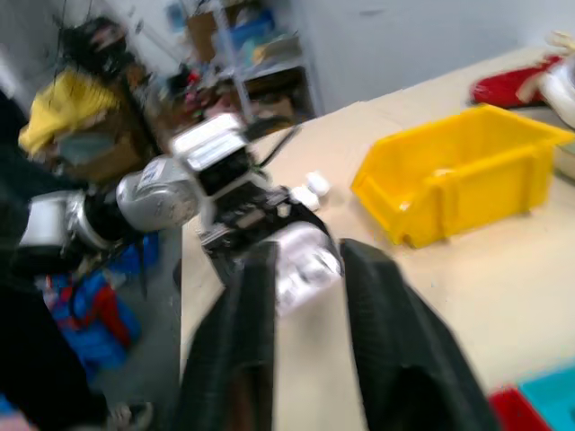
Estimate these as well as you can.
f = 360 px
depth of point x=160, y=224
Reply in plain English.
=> Depth: 32.0 cm.
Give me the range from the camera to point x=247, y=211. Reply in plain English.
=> I'd estimate 26.1 cm.
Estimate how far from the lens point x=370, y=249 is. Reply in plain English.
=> That's 9.1 cm.
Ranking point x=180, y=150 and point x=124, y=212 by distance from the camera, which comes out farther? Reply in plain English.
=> Point x=124, y=212 is deeper.
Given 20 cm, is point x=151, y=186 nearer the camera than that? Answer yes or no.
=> no
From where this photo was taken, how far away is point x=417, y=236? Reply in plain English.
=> I'd estimate 33.8 cm.
